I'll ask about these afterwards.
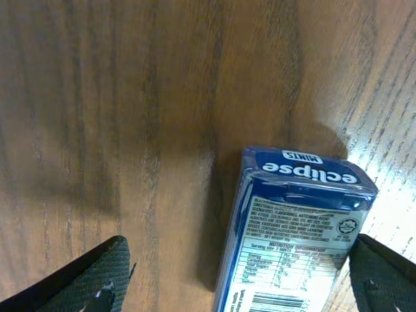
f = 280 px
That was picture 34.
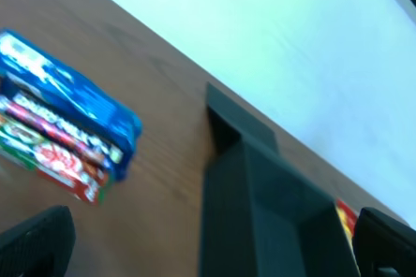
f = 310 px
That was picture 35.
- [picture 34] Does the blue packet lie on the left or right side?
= right
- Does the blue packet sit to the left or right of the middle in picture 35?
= left
